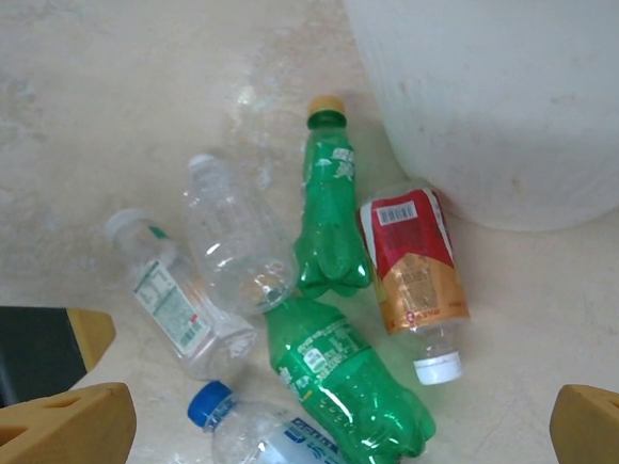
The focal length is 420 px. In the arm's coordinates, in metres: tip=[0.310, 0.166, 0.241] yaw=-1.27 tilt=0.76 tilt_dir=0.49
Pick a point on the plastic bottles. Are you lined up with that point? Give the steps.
Plastic bottles: pixel (347, 384)
Where the gripper would land if it went straight down: (396, 383)
Gap right in the image ≈ -0.029 m
Gap up in the image ≈ 0.001 m
Image right, in the arm's axes = (cos(yaw), sin(yaw)) = (cos(-1.27), sin(-1.27)) = (0.296, -0.955)
Image up, in the arm's axes = (-sin(yaw), cos(yaw)) = (0.955, 0.296)
Move = gap right × image right + gap up × image up = -0.029 × (0.296, -0.955) + 0.001 × (0.955, 0.296) = (-0.008, 0.028) m
New position = tip + move = (0.310, 0.166) + (-0.008, 0.028) = (0.302, 0.194) m
Length of the move = √((-0.008)² + 0.028²) = 0.029 m
Lined up (within 0.02 m)? 0.029 ≥ 0.02, so no
